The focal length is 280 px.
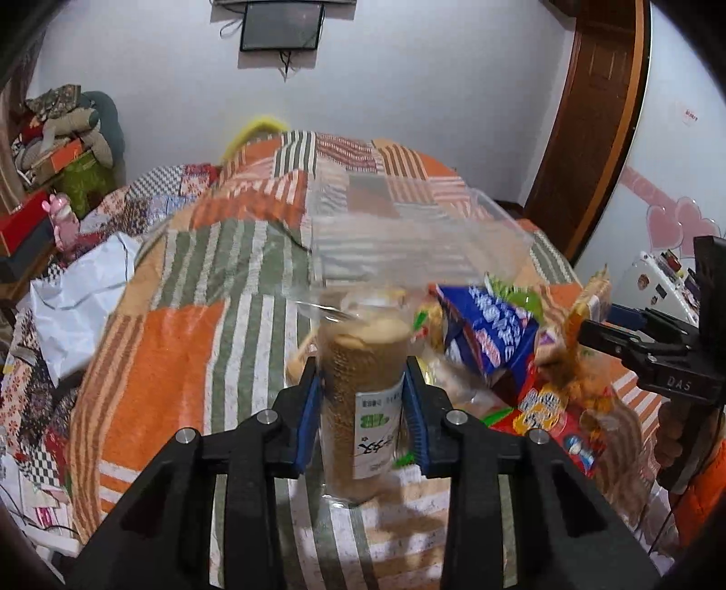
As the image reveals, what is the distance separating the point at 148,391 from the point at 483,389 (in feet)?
0.92

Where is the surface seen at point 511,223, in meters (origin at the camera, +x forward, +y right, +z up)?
(0.310, 0.187, 0.088)

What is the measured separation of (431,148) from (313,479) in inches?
75.36

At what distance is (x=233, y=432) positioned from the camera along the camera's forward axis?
0.231 feet

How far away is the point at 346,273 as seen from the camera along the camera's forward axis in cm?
30.2

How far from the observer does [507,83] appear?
134.4 centimetres

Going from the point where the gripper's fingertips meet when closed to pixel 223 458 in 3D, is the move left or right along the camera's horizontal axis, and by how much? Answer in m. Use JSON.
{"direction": "left", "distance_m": 0.039}

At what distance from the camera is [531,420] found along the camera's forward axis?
0.538 ft

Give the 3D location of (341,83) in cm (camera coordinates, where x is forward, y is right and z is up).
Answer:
(120.7, -12.2, 114.6)

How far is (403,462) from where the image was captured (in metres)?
0.16

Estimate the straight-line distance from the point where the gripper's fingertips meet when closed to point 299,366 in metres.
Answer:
0.05

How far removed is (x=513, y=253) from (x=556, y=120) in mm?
2256

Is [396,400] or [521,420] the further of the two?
[521,420]

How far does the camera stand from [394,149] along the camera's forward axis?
30.42 inches

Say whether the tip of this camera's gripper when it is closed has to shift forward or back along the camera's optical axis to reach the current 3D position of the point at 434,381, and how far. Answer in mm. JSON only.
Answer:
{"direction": "forward", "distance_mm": 25}

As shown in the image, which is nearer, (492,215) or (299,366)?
(299,366)

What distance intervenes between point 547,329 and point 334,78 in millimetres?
1556

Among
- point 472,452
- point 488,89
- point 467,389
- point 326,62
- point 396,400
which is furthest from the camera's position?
point 488,89

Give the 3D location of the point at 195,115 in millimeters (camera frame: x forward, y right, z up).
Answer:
(1067, -905, 954)

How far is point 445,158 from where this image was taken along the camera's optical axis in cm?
172.2

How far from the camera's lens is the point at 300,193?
1.681ft

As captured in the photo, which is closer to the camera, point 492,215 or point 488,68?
point 492,215

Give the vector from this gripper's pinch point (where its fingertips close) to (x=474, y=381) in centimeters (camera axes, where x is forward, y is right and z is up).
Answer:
(3.2, 7.1, -2.1)

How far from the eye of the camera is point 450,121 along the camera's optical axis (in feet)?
4.99

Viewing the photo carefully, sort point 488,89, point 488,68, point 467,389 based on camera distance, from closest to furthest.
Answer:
point 467,389
point 488,68
point 488,89

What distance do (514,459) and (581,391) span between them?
200 mm

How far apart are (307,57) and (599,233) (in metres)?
1.73
